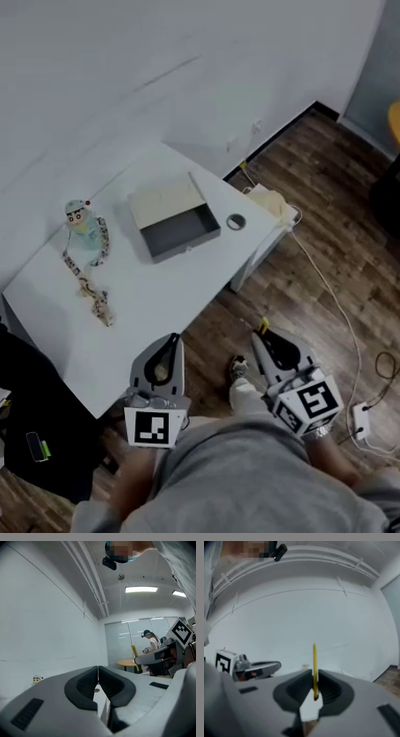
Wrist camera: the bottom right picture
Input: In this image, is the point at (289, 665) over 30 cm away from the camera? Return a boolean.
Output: true
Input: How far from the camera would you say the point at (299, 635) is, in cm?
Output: 88 cm
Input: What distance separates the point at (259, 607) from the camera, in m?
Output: 0.97 m
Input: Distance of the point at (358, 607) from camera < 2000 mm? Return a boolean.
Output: true
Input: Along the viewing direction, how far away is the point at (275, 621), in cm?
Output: 93 cm
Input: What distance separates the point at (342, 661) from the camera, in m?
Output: 0.79 m
